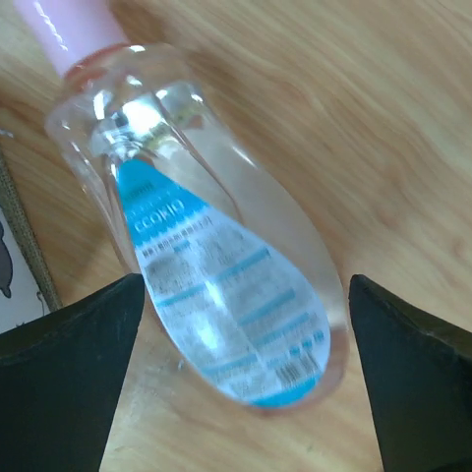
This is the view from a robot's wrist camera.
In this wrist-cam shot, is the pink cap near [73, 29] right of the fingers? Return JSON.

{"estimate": false}

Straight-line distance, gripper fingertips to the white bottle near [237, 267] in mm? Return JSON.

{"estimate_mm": 7}

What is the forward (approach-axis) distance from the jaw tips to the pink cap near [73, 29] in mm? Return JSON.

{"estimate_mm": 63}

